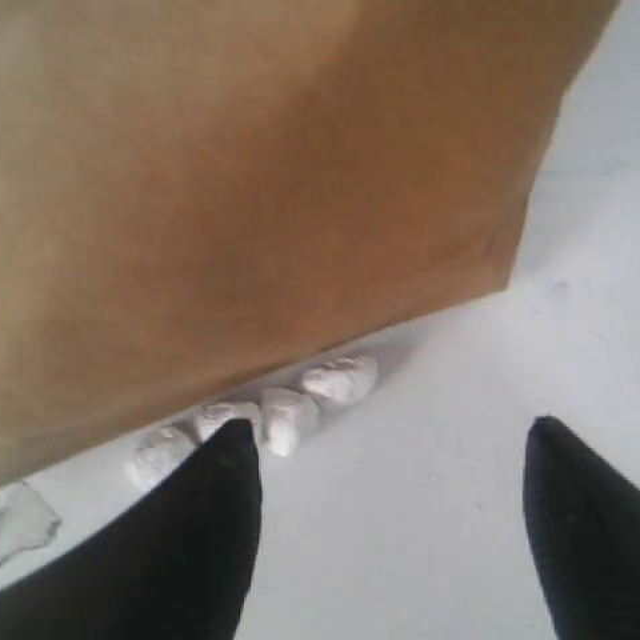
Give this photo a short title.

White lumps beside a brown paper bag

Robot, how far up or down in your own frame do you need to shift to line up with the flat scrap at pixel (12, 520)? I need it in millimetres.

71 down

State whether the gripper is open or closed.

Open

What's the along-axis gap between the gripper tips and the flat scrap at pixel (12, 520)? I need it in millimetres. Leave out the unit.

72

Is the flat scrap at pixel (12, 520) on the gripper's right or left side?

left

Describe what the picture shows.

Two dark gripper fingers are spread apart over a white surface, where a row of small, whitish, crumpled-looking lumps lies along the edge of a large brown paper-like object, with a flat pale scrap at the left.

